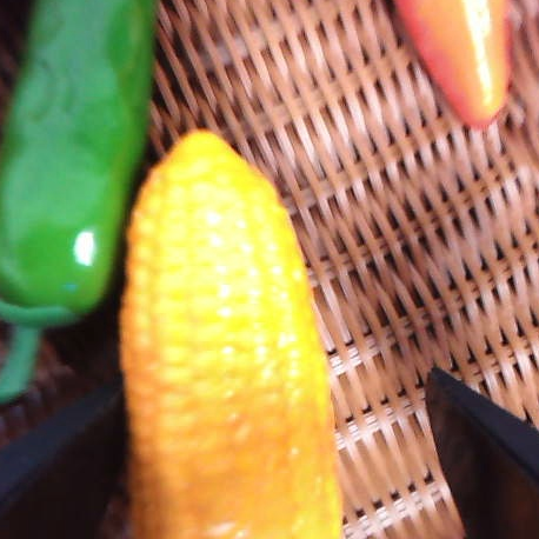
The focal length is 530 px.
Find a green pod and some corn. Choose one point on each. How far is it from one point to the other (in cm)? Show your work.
Green pod: at (74, 174), depth ≈ 11.8 cm
Corn: at (226, 352), depth ≈ 10.4 cm
Difference across the image ≈ 5.1 cm
Depth difference = 11.8 - 10.4 = 1.4 cm
Distance = √(difference across the image² + depth difference²) = √(5.1² + 1.4²) = 5.3 cm
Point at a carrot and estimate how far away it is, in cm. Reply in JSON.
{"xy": [459, 39], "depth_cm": 13.9}
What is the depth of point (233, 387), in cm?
10.4
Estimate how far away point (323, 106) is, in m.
0.153
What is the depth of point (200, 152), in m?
0.113
